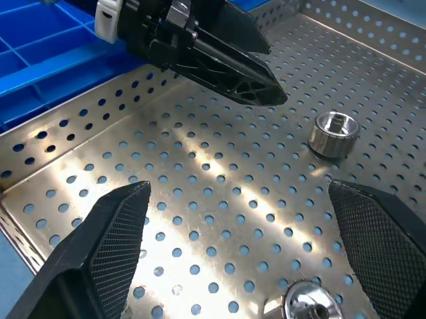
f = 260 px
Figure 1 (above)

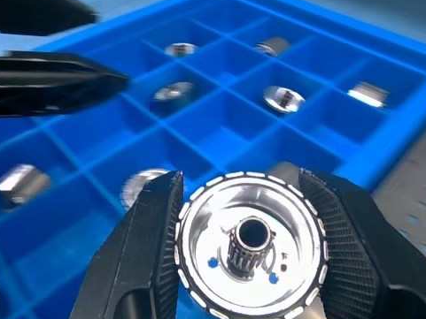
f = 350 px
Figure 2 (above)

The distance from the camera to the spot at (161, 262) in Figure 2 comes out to 7 cm.
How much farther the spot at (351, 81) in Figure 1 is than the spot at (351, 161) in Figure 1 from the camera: 7 cm.
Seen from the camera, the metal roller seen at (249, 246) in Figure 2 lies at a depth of 9 cm.
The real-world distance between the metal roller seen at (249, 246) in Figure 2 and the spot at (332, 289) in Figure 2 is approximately 2 cm.
